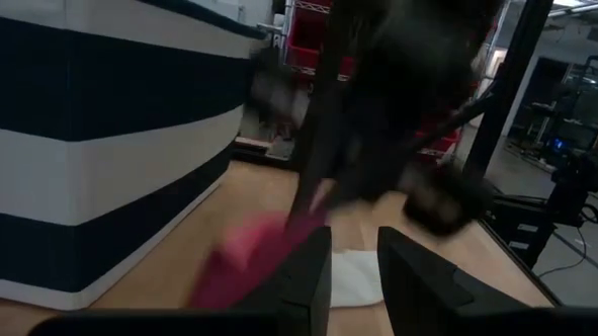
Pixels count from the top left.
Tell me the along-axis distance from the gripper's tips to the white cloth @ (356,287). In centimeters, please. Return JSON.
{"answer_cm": 20.9}
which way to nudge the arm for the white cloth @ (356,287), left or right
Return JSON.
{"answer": "right"}
